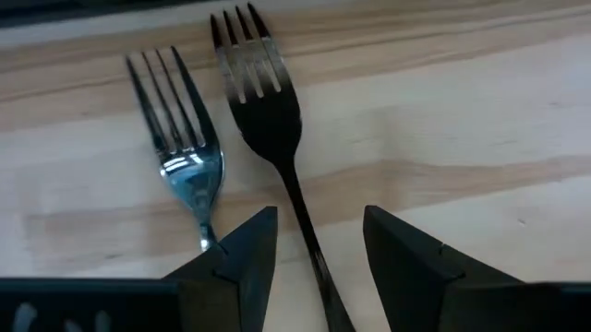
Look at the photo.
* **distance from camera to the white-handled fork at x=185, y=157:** 11.3 centimetres
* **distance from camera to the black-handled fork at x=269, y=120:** 10.8 centimetres
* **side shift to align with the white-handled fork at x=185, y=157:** 5.3 centimetres left
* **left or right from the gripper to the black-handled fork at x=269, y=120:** left
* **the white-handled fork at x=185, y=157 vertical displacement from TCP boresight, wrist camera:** 2.1 centimetres up
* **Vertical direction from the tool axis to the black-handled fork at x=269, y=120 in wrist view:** up
